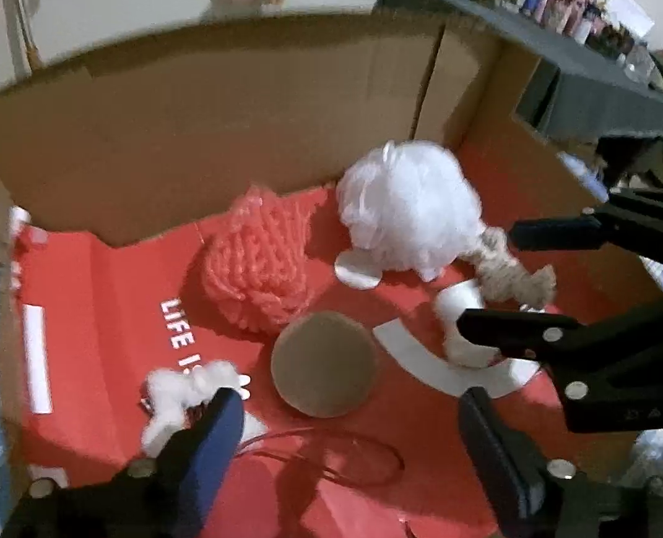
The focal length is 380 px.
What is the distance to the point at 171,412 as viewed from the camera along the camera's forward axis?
0.532ft

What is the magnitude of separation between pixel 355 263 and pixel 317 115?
0.331 feet

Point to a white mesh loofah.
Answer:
[405, 213]

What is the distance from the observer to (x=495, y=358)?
22.0cm

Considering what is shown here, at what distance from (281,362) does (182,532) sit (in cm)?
12.2

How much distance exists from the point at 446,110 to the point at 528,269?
0.14 metres

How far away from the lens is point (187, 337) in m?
0.20

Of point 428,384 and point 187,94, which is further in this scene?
point 428,384

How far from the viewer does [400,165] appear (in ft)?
0.68

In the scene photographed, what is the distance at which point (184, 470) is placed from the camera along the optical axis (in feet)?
0.24

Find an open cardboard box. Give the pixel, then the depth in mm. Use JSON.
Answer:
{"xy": [201, 127], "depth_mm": 200}

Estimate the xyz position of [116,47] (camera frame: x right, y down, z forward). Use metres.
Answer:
(-0.104, -0.108, 0.138)

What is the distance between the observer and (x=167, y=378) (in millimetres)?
167

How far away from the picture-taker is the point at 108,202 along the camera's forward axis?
20.2 cm

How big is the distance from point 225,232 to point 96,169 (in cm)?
8.9

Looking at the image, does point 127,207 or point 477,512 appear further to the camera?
point 127,207

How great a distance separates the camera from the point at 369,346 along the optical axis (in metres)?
0.20

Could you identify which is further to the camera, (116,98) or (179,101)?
(179,101)

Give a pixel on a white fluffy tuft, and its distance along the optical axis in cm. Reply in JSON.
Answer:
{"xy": [182, 392], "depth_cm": 16.7}

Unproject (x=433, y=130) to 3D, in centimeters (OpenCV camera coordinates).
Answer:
(8.1, -11.4, 28.7)
